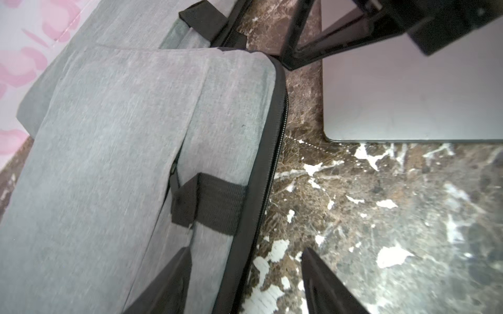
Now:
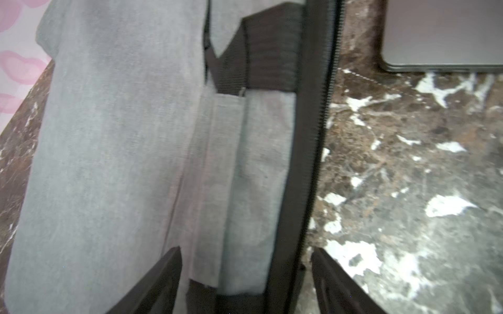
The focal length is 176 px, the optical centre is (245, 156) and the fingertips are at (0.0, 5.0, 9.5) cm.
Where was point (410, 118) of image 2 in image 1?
[353, 181]
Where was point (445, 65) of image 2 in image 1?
[371, 140]
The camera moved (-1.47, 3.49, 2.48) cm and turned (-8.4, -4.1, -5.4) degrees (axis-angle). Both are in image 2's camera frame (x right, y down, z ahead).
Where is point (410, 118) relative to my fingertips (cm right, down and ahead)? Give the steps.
Same point in image 1: (353, 181)
Lens distortion: small, but non-square pixels can throw off triangulation
Depth by eye ~ 13.5 cm
Right of the camera ~ 12.6 cm
Down from the camera ~ -2.7 cm
From the fingertips = (right, down, depth) - fingertips = (12.6, -2.7, 13.5) - (0.0, 5.0, 9.5) = (12.6, -7.7, 4.0) cm
Between the fingers? no
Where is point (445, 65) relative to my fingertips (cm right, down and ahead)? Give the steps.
Same point in image 1: (371, 140)
Lens distortion: small
With the camera's turn undone = (371, 140) rotated by (8.4, 4.1, 5.4) degrees = (396, 125)
Shift in y = 125 - 65 = 60 px
Pixels from centre = 125 - 156 = -31 px
Depth = (focal length * move down - pixels from centre * move ahead) / shift = (176 * 3.49 - (-31) * 2.48) / 60 = (614.24 - (-76.88)) / 60 = 691.12 / 60 = 11.5 cm
Right of the camera ~ 13.1 cm
Down from the camera ~ -5.6 cm
From the fingertips = (right, down, depth) - fingertips = (13.1, -5.6, 11.5) - (0.0, 5.0, 9.5) = (13.1, -10.6, 2.0) cm
Between the fingers? no
